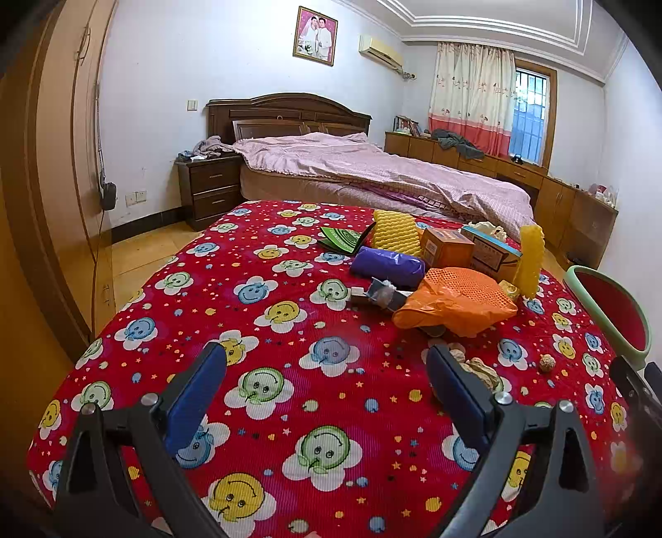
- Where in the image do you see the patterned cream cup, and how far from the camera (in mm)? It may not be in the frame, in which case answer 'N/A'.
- N/A
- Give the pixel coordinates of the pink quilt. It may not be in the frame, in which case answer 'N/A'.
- <372, 169>
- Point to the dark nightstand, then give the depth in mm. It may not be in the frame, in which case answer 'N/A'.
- <208, 190>, 1587 mm
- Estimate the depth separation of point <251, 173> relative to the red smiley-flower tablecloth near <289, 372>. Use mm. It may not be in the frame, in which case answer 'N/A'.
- About 1441 mm further away.
